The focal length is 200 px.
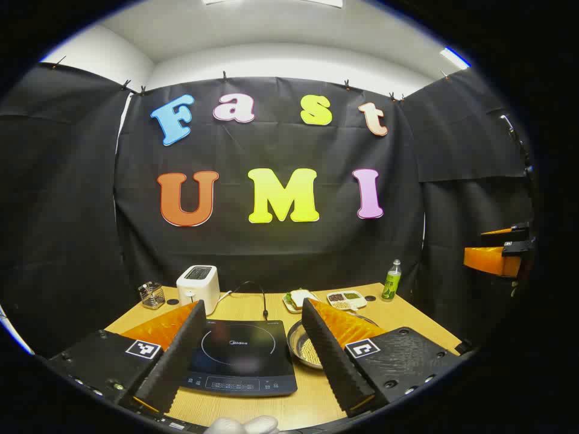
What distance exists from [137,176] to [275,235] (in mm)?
786

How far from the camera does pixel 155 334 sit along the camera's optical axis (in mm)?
68

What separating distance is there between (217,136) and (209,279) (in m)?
0.778

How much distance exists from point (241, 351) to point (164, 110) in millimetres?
1299

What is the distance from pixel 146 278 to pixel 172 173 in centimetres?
63.8

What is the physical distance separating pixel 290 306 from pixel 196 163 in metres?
0.853

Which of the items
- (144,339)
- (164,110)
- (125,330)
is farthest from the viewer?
(164,110)

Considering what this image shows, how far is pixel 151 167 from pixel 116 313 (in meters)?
0.896

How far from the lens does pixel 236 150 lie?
2.899 feet

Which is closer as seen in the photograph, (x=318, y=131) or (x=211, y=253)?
(x=211, y=253)

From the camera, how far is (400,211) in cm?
97.7

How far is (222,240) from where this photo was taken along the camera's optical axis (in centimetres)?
85.0

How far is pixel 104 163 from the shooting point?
21.98 inches

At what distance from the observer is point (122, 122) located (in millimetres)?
653

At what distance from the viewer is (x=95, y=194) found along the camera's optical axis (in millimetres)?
527

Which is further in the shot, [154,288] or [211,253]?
[211,253]

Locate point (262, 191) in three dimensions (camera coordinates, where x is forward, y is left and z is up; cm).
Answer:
(90.4, 12.9, 13.6)

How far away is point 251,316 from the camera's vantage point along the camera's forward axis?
59.9cm

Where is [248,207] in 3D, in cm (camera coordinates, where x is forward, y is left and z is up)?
(88.6, 19.0, 5.0)

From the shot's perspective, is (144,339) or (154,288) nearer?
(144,339)

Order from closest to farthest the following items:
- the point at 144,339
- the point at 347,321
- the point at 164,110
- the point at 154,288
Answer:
the point at 144,339 → the point at 347,321 → the point at 154,288 → the point at 164,110

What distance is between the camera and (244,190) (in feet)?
2.907

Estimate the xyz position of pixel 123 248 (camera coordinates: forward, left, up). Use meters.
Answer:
(0.692, 0.822, -0.182)
